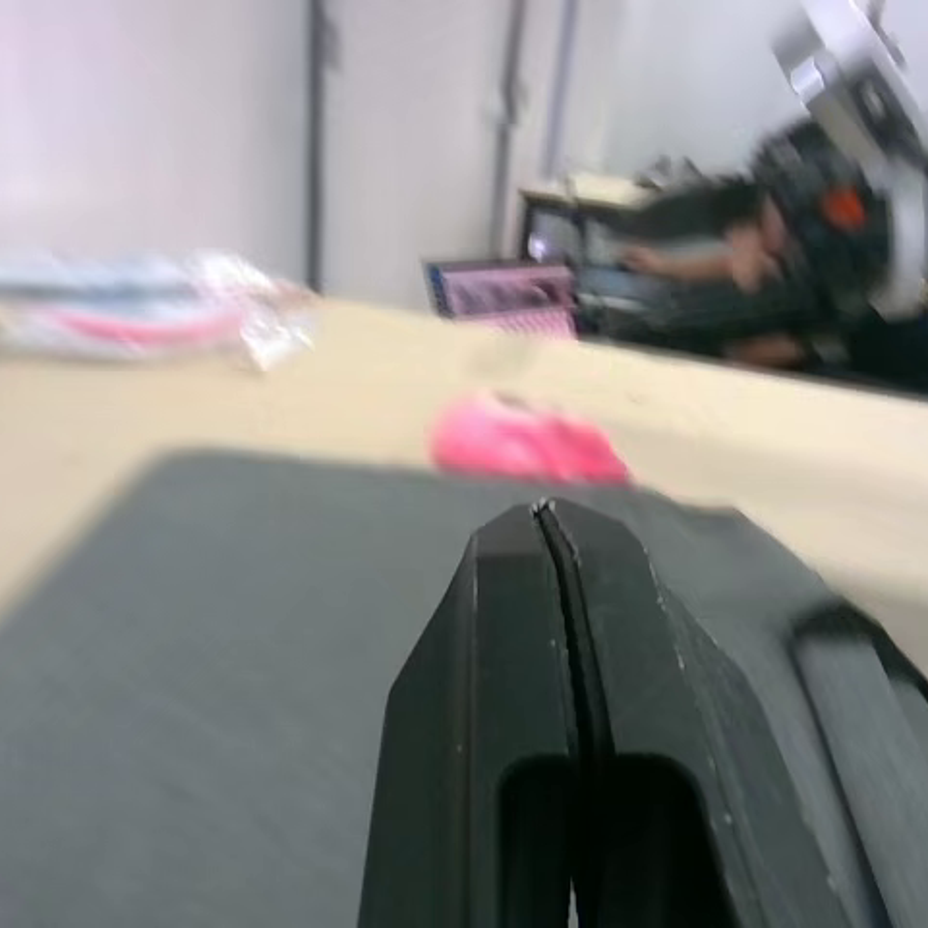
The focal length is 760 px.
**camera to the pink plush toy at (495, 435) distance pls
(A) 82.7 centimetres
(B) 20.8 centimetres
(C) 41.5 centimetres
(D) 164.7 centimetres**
(C) 41.5 centimetres

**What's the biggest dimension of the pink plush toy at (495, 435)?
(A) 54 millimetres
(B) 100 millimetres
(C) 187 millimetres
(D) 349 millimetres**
(B) 100 millimetres

